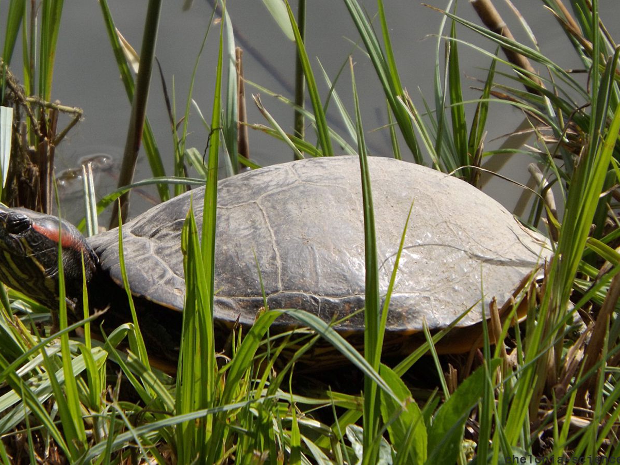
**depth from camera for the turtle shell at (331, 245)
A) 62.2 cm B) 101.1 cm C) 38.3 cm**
C) 38.3 cm

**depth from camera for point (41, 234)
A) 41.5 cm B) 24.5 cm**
A) 41.5 cm

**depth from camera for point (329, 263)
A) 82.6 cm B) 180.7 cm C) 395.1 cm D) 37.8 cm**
D) 37.8 cm

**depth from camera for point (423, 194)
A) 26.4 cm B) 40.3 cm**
B) 40.3 cm

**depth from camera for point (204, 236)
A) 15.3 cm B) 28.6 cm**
B) 28.6 cm

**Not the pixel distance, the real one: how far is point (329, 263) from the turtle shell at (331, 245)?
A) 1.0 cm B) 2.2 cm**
A) 1.0 cm

